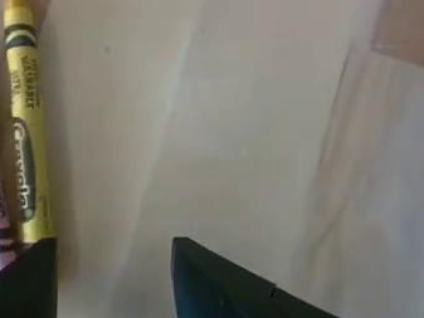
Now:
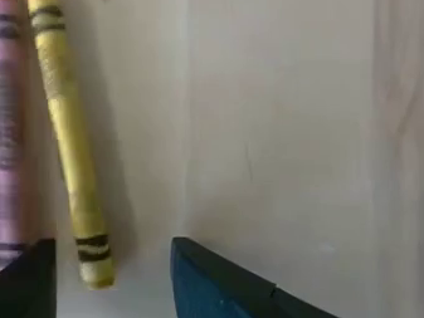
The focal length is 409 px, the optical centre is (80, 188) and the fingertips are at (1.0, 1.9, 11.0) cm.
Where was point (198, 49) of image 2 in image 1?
[174, 115]
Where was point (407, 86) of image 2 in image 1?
[333, 204]
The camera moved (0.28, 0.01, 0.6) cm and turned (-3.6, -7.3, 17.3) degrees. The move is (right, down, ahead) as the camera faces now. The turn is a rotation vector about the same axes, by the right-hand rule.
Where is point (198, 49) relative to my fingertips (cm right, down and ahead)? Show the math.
Match in image 1: (174, 115)
Lens distortion: small
With the camera's turn undone = (174, 115) rotated by (3.6, 7.3, -17.3) degrees = (200, 51)
Parallax in x = 200 - 198 = 2 px, too small to triangulate
Estimated depth ~ 10.5 cm
Right of the camera = (x - centre x) * depth / focal length = (198 - 80) * 10.5 / 409 = 3.0 cm
Down from the camera = (y - centre y) * depth / focal length = (49 - 188) * 10.5 / 409 = -3.6 cm
Offset = (right, down, depth) - fingertips = (3.0, -3.6, 10.5) - (1.0, 1.9, 11.0) = (2.0, -5.5, -0.5) cm
Would closing now pinch that exact spot? no
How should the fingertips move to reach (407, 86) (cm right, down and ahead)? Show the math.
Match in image 1: (333, 204)
Lens distortion: small
With the camera's turn undone = (333, 204) rotated by (3.6, 7.3, -17.3) degrees = (401, 87)
Parallax in x = 401 - 407 = -6 px, too small to triangulate
Estimated depth ~ 10.0 cm
Right of the camera = (x - centre x) * depth / focal length = (407 - 80) * 10.0 / 409 = 8.0 cm
Down from the camera = (y - centre y) * depth / focal length = (86 - 188) * 10.0 / 409 = -2.5 cm
Offset = (right, down, depth) - fingertips = (8.0, -2.5, 10.0) - (1.0, 1.9, 11.0) = (7.0, -4.4, -1.0) cm
Would closing now pinch that exact spot? no
